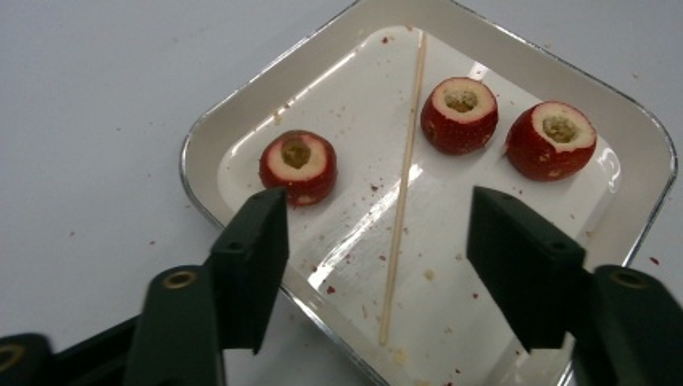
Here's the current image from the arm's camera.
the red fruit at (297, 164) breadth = 0.027 m
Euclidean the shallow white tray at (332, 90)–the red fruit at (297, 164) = 0.052 m
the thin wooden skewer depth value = 0.134 m
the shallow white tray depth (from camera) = 0.164 m
